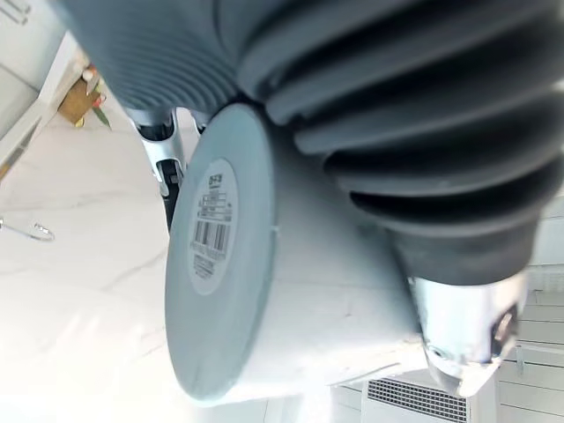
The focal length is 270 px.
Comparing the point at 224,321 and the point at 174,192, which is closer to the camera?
the point at 224,321

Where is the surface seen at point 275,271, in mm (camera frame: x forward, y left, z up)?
(64, 3, -13)

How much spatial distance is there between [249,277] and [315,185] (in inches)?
1.13

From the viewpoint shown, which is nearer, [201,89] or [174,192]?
[201,89]

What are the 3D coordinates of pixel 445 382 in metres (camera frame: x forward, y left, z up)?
(0.088, -0.052, -0.055)

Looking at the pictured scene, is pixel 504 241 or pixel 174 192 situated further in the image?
pixel 174 192

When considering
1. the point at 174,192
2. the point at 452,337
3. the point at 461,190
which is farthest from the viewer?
the point at 174,192

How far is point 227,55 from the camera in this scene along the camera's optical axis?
6.6 cm

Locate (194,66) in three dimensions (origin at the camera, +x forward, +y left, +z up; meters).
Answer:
(0.073, 0.025, 0.041)

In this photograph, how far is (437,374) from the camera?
89 mm

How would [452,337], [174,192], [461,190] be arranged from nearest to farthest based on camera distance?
[461,190] < [452,337] < [174,192]

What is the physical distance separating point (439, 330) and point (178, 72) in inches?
4.10

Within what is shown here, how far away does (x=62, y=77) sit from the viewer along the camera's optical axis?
3.325 ft

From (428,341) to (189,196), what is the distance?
0.094m

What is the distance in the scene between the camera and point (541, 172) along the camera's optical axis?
5.4 centimetres

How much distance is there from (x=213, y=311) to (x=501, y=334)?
0.262 ft

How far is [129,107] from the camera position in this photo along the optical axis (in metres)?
0.091

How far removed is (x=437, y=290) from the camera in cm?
7.2

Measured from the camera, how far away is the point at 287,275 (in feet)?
0.214

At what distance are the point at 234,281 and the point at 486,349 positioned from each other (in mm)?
72

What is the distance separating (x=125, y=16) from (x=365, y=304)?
3.66 inches

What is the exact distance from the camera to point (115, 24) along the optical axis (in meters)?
0.061

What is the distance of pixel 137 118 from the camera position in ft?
0.325
